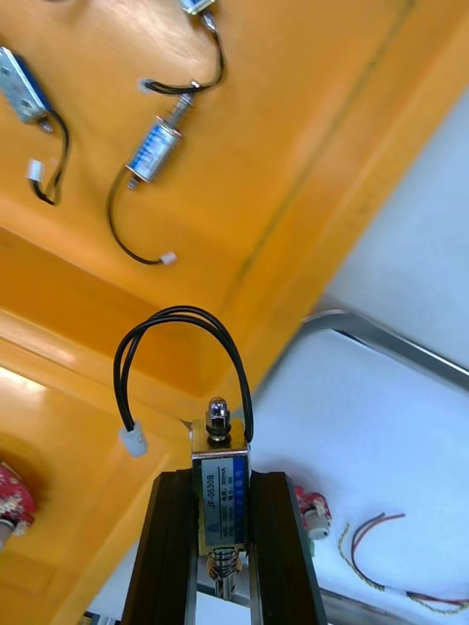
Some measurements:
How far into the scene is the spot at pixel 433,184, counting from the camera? ~8.3 inches
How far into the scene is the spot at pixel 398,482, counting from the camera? ~11.4 inches
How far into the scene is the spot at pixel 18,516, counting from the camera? ~11.0 inches
